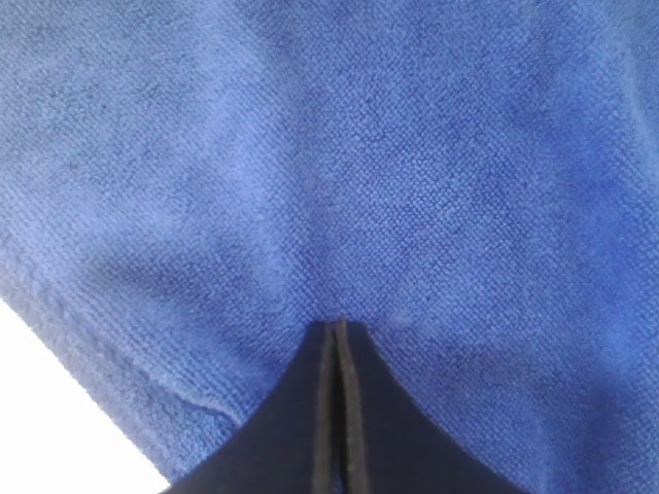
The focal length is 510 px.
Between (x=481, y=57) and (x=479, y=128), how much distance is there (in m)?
0.017

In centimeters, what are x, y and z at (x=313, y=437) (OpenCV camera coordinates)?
(-0.2, 3.0, 7.2)

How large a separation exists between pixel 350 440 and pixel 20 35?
0.112 meters

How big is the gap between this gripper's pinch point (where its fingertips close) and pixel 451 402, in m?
0.029

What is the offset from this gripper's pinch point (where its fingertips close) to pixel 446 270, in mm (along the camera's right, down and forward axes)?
(27, -21, 1)

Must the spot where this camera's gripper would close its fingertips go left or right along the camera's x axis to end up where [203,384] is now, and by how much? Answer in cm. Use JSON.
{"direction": "left", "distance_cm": 3.0}

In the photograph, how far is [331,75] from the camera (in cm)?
12.0

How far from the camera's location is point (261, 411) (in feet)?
0.261

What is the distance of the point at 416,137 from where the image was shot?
0.121 meters

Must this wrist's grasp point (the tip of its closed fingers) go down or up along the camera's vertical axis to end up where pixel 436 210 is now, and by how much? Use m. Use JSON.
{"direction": "up", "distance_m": 0.035}

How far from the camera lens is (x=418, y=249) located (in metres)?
0.120

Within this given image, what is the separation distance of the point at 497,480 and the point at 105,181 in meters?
0.100

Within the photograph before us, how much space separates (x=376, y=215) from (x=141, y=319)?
0.192 feet

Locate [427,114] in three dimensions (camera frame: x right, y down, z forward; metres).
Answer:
(0.024, -0.026, 0.121)

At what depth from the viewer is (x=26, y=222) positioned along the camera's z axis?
0.374 ft

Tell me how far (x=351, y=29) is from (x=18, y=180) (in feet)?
0.273

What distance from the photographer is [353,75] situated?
0.395 feet

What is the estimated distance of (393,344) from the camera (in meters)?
0.119

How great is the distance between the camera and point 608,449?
0.120 meters

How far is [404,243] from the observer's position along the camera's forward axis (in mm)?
120

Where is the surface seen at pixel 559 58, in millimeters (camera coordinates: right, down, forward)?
(55, -39, 121)

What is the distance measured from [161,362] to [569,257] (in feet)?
0.323
